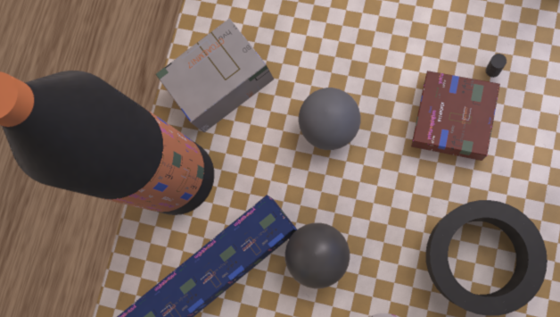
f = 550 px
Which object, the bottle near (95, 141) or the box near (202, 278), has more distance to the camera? The box.
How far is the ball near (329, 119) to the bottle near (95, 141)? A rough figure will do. Best guess: 243 mm.
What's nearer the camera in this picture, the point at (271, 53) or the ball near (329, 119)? Closer: the ball near (329, 119)
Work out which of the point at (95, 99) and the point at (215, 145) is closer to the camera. The point at (95, 99) is the nearer one.
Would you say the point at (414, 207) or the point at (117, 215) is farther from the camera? The point at (117, 215) is farther.
